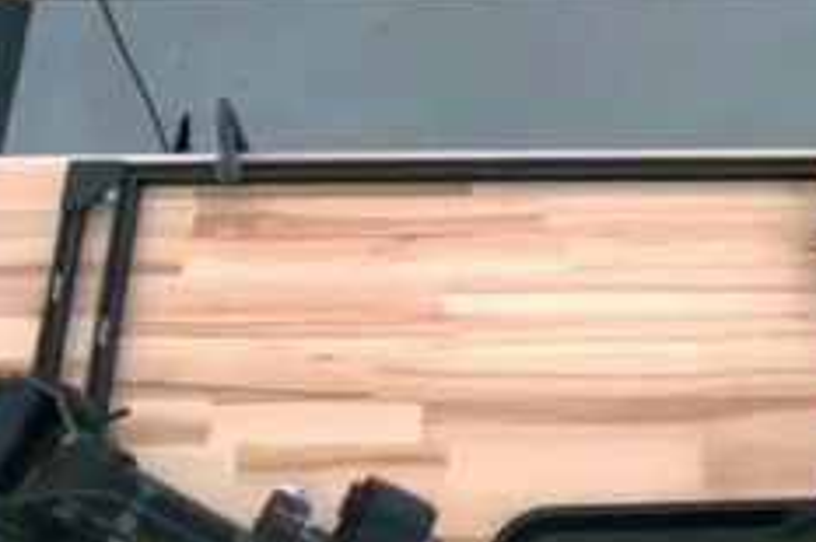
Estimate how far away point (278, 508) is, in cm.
82.7
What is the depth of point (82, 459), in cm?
64.2
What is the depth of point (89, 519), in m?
0.64
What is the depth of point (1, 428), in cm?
67.2
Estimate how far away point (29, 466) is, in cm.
68.5
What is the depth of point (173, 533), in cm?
65.0
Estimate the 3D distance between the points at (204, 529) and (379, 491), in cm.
17.6
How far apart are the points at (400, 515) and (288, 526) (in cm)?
8.8
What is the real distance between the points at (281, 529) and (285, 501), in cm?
2.1
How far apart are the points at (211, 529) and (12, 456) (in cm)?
13.3
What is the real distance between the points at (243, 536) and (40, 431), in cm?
14.5
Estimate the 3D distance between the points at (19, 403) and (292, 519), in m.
0.22
